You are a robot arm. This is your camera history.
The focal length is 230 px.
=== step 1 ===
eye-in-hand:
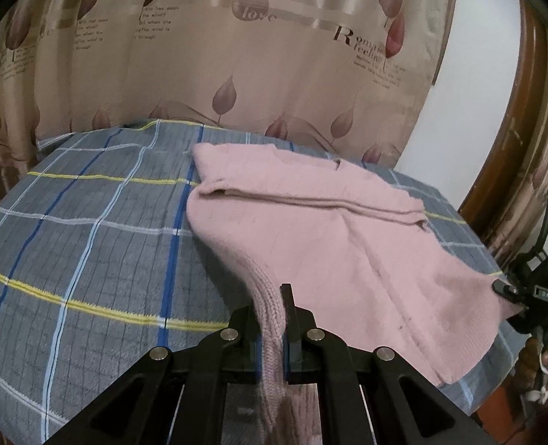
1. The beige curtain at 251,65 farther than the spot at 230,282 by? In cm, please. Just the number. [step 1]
19
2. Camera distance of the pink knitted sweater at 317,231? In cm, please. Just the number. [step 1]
30
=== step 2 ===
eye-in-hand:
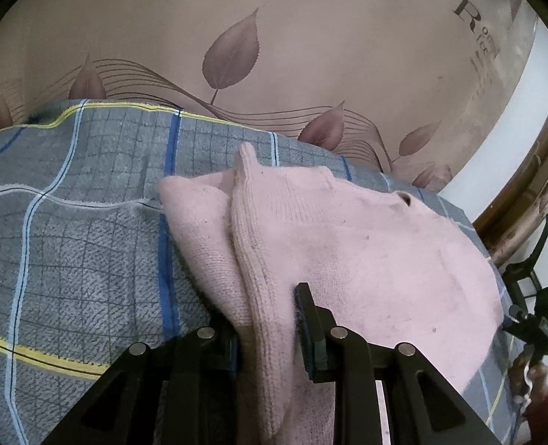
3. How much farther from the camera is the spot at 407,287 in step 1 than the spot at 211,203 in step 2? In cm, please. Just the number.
12
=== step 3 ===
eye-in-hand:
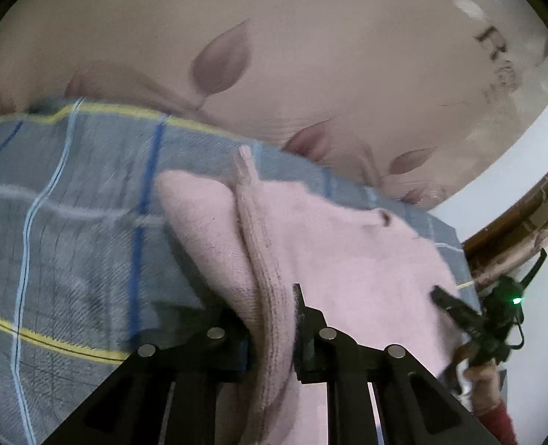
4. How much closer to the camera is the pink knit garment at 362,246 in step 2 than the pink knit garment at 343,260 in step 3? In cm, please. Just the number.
5
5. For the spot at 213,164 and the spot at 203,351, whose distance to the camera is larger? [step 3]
spot at 213,164
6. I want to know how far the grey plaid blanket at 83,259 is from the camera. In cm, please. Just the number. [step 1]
17
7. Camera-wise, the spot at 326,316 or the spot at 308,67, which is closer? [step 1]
spot at 326,316
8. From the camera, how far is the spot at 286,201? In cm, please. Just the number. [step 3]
23
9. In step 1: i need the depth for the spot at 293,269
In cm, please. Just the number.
24
